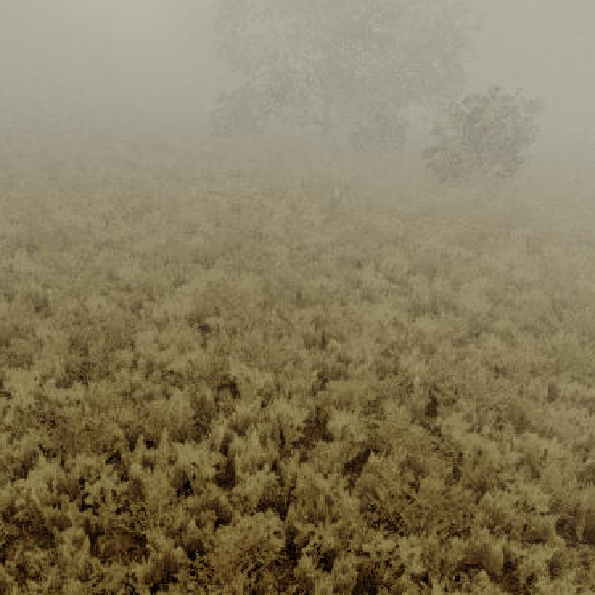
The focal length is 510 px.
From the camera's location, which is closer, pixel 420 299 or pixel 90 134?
pixel 420 299

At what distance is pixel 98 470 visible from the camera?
4338mm

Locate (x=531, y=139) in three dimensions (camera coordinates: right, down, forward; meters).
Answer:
(9.93, -6.70, 25.62)

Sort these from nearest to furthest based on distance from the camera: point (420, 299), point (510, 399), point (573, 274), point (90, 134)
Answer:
point (510, 399) < point (420, 299) < point (573, 274) < point (90, 134)

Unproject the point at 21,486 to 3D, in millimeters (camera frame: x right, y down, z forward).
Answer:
(-2452, 1679, 4096)

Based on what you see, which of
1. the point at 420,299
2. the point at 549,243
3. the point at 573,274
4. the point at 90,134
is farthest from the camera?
the point at 90,134

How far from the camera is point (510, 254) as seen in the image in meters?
11.3

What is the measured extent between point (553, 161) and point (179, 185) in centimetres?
1902

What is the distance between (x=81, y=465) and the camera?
433cm

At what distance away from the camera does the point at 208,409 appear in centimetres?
588

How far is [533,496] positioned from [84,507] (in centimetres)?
409

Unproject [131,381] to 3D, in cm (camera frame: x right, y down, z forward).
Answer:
(-203, 103, 593)

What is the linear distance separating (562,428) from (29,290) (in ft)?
25.4

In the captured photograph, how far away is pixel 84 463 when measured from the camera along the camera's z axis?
4.32 m

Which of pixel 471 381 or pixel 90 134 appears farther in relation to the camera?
pixel 90 134

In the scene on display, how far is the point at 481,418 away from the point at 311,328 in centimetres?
259

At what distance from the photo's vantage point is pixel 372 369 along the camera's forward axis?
7102mm

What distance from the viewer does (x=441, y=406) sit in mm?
6070

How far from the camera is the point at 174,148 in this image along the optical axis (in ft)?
79.2

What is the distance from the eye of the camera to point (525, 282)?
1066 cm

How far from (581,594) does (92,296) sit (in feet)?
23.1

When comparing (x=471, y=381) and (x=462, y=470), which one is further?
(x=471, y=381)
